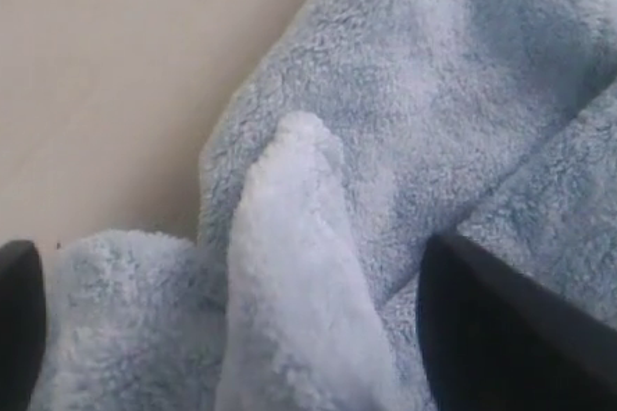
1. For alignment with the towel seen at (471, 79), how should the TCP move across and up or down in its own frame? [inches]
right 2.5 inches and up 0.8 inches
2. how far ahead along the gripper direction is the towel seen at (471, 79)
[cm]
around 7.6 centimetres
